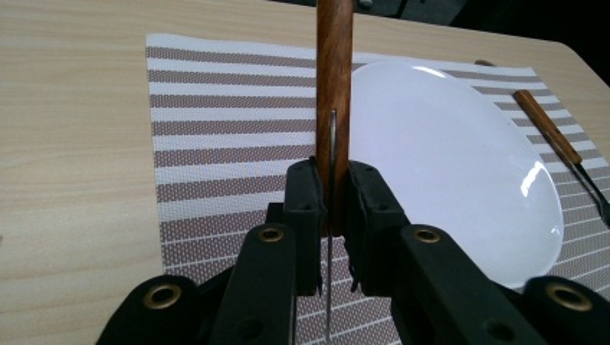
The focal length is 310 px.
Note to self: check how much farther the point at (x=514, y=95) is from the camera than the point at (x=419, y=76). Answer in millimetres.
66
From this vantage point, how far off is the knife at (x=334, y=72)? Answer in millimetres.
94
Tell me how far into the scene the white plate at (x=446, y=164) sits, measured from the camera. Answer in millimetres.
252
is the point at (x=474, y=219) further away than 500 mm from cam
nope
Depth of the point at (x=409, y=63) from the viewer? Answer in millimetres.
284
